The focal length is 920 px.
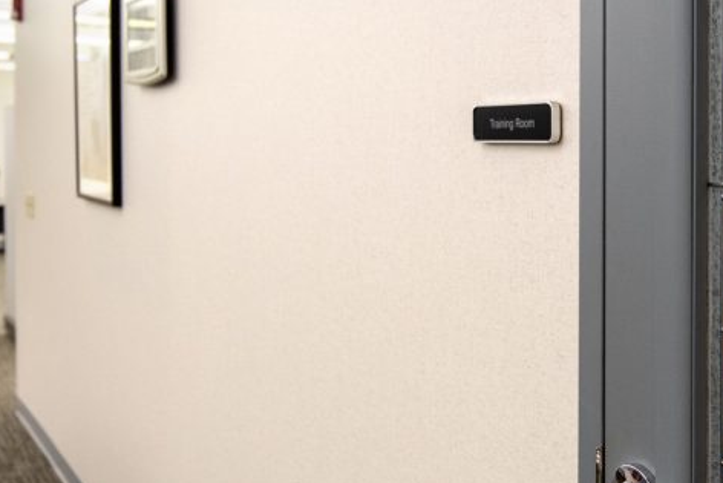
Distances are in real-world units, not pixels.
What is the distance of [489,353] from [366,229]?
36 cm

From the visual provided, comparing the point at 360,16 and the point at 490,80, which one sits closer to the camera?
the point at 490,80

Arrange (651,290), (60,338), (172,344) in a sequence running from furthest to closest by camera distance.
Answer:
1. (60,338)
2. (172,344)
3. (651,290)

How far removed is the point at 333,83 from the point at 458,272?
1.57ft

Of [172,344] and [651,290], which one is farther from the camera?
[172,344]

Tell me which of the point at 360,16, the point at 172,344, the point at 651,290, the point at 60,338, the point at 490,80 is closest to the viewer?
the point at 651,290

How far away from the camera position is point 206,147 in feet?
7.01

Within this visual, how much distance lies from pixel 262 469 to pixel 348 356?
1.52 feet

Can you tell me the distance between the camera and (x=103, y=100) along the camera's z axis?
2827 mm

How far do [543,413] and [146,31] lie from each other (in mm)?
1671

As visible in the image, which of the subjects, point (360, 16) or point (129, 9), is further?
point (129, 9)

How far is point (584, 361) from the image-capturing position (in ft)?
3.38

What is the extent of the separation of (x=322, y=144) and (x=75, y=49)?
187 cm

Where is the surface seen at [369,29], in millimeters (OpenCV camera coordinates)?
(15, -336, 1450)

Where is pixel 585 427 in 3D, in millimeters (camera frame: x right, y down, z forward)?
(255, 209, 1037)

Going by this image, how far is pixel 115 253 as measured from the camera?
289 centimetres

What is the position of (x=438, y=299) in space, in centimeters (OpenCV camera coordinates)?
(11, 8, 131)

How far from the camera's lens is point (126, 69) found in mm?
2599

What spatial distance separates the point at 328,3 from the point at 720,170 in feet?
2.90

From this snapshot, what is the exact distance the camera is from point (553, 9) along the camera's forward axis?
1049mm

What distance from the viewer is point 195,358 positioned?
7.36 feet

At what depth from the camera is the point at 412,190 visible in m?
1.35

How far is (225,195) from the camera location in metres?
2.04
